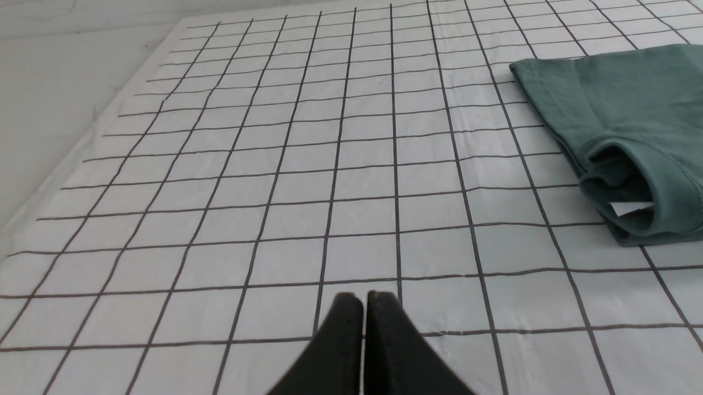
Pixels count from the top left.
Question: farther from camera: the surface at (x=192, y=167) than the surface at (x=390, y=55)? Answer yes or no.
Answer: no

Question: From the camera, how far is the surface at (x=663, y=157) in millimeters?
Answer: 261 millimeters

Question: Would you say the surface at (x=582, y=55) sits under 300 millimeters away from the camera? Answer yes or no.
Answer: no

Question: whether the surface at (x=512, y=314) is farther from the viewer than the surface at (x=302, y=78)
Answer yes or no.
Answer: no

Question: Now find how far the surface at (x=512, y=314) is from the surface at (x=302, y=78). Answer in millimeters.
Answer: 356 millimeters

